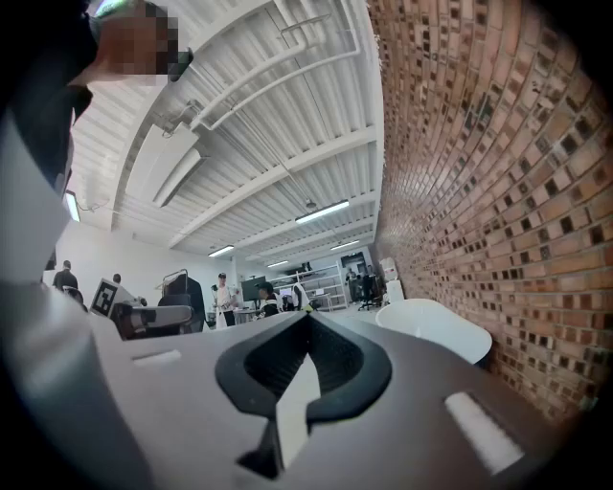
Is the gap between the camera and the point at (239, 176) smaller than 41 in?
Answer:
no
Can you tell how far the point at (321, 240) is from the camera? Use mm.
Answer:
4722 mm.
